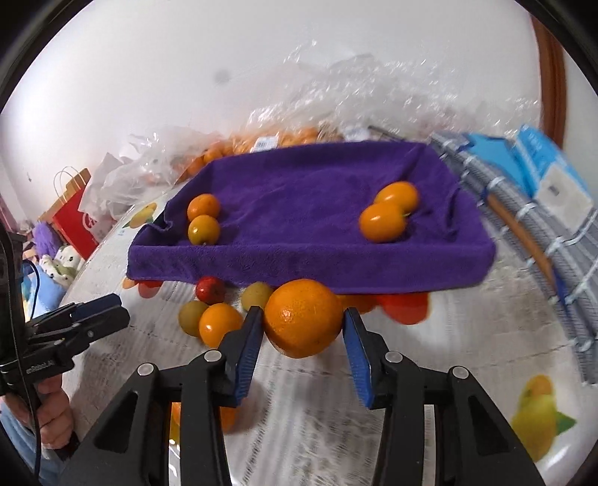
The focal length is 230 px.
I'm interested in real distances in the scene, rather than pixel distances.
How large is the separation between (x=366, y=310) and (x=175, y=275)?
177 mm

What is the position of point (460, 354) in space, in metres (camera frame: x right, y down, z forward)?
(0.099, 0.063, 0.110)

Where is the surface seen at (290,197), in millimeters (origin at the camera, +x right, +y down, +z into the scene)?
(-14, -65, 258)

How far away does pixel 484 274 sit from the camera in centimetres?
13.0

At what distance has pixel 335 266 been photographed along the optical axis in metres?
0.148

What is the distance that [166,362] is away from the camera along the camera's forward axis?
5.59 inches

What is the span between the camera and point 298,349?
0.097 meters

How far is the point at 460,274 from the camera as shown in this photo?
13.1 cm

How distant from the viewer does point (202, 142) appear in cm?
38.6

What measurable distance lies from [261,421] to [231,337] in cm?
6.5

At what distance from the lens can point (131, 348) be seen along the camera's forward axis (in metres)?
0.154

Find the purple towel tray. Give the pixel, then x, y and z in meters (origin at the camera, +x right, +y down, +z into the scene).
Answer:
(310,258), at (0.004, 0.002, 0.148)

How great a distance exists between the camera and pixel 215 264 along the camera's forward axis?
172 mm

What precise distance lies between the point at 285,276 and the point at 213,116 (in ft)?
1.544

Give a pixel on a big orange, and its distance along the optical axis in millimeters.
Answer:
(302, 317), 96 millimeters

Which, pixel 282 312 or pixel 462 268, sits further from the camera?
pixel 462 268

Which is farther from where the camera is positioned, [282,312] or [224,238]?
[224,238]

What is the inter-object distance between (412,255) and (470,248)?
43 mm

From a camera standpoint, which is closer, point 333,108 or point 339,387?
point 339,387
